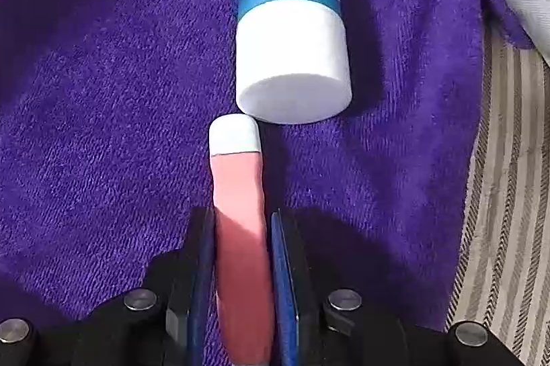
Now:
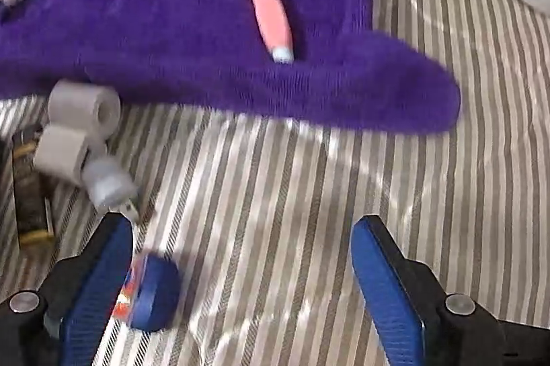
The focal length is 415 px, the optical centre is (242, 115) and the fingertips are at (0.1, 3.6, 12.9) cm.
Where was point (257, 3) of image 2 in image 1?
[224, 244]
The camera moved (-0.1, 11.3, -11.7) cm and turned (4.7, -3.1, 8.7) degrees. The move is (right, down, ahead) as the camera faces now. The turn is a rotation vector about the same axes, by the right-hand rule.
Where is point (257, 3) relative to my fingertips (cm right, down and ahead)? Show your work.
Same point in image 1: (224, 244)
Lens distortion: small
With the camera's turn undone = (224, 244) rotated by (-4.7, 3.1, -8.7) degrees = (269, 282)
Parallax in y = 282 - 3 = 279 px
Pixels from centre = 282 - 115 = 167 px
Depth = (focal length * move down - pixels from centre * move ahead) / parallax = (415 * 11.3 - 167 * (-11.7)) / 279 = (4689.5 - (-1953.9)) / 279 = 6643.4 / 279 = 23.8 cm
Right of the camera ~ 0.9 cm
Down from the camera ~ -6.6 cm
From the fingertips = (right, down, depth) - fingertips = (0.9, -6.6, 23.8) - (0.1, 3.6, 12.9) = (0.8, -10.2, 10.9) cm
Between the fingers? no
